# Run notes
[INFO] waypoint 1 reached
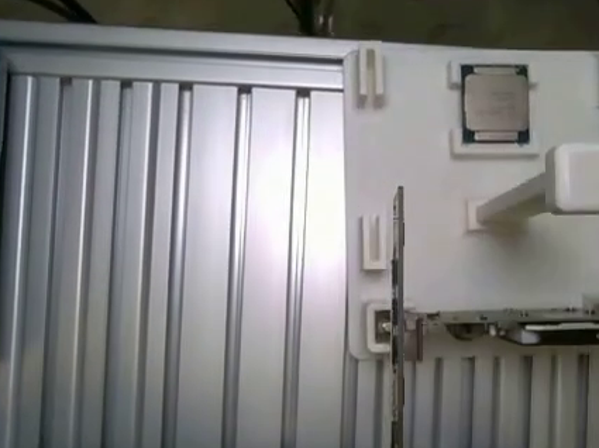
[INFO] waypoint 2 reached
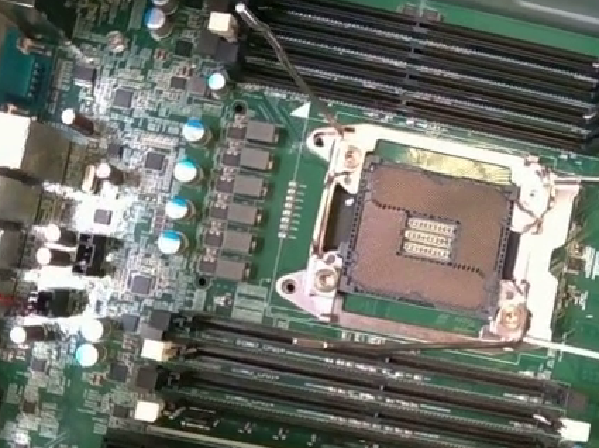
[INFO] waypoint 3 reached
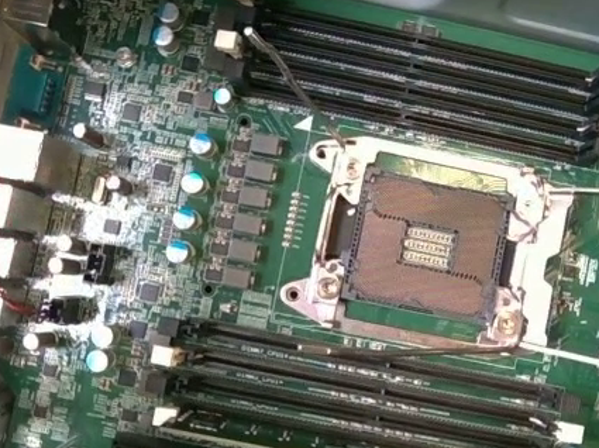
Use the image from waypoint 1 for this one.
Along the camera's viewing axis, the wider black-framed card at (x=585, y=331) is thirty centimetres out.
